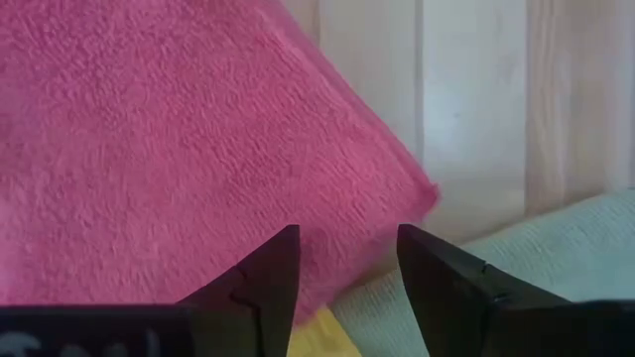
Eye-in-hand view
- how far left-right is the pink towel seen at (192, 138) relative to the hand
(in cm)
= left: 6.2
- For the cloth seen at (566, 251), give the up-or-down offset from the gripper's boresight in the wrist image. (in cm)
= down: 1.0
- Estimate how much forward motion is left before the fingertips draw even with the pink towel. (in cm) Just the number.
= 3.1
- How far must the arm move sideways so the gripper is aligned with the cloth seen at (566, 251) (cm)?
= right: 8.1
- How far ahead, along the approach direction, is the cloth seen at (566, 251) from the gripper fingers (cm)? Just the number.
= 0.5
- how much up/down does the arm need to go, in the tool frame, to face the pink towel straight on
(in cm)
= up: 2.6
